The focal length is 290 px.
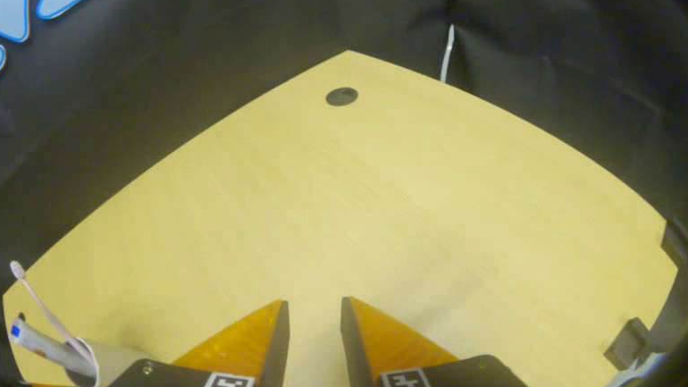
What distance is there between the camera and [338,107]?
1.567 ft

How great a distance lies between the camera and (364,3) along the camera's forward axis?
51.0 cm

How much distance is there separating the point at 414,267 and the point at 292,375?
0.546 ft

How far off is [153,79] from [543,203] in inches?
23.30

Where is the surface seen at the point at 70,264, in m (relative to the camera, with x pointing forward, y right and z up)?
(0.365, -0.521, -0.155)

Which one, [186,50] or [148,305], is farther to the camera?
[186,50]

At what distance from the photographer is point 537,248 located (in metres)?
0.257

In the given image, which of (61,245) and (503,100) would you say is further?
(503,100)

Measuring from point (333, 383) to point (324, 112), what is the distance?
0.438 meters

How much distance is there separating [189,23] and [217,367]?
0.502m

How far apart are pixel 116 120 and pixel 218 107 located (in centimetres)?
20.0

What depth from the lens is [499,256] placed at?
26.3 cm

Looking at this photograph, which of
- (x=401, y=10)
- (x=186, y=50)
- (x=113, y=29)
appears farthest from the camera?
(x=401, y=10)

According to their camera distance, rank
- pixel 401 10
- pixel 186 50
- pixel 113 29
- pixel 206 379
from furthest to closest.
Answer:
pixel 401 10 > pixel 186 50 > pixel 113 29 > pixel 206 379

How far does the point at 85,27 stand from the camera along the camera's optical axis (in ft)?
0.735

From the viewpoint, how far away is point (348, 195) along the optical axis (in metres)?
0.352

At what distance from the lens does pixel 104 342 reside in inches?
10.16

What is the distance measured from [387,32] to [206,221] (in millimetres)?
595

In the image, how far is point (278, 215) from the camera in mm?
353

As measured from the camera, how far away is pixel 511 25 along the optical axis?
0.477 meters

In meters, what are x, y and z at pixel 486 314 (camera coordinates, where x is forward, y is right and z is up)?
(0.229, 0.137, -0.122)

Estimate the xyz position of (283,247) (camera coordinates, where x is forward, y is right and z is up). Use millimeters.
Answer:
(321, -67, -68)
